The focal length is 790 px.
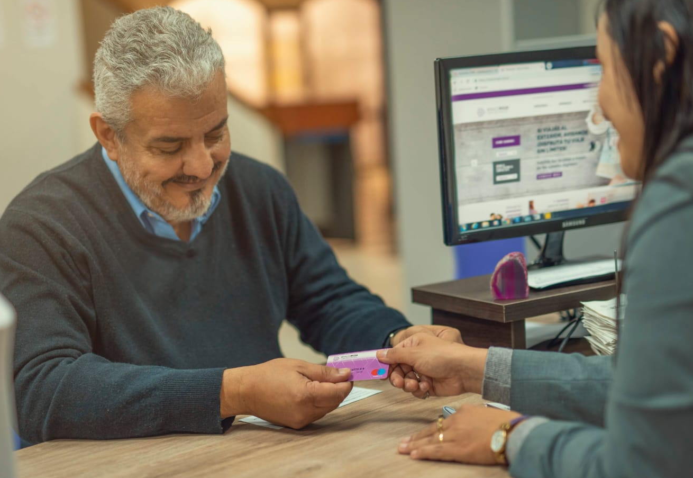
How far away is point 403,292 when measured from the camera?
11.4ft

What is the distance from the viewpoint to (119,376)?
124 cm

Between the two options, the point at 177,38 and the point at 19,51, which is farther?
the point at 19,51

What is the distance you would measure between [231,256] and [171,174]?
239mm

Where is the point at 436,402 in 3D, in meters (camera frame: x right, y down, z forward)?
(0.15, 0.27, 1.31)

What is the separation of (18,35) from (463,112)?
16.4 feet

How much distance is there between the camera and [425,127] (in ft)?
10.6

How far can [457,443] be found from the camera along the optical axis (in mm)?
1041

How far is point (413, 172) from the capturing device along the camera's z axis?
10.7ft

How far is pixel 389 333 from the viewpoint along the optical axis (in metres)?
1.54

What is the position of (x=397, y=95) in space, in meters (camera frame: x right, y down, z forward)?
(0.21, -0.59, 3.23)

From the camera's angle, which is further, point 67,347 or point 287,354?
point 287,354

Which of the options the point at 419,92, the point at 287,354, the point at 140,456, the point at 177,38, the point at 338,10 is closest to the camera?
the point at 140,456

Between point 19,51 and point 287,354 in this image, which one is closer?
point 287,354

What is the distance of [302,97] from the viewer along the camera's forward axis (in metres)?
11.4

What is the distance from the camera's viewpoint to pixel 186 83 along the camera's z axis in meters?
1.42

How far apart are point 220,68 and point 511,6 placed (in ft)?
4.68

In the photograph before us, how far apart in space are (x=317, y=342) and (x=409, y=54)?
1.79m

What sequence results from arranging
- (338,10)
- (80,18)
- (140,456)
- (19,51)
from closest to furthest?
(140,456), (19,51), (80,18), (338,10)

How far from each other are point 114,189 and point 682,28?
109cm

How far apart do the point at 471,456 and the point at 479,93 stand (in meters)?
0.78

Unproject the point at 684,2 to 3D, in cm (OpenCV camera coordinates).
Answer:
(36, -25, 85)

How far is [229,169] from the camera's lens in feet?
5.73
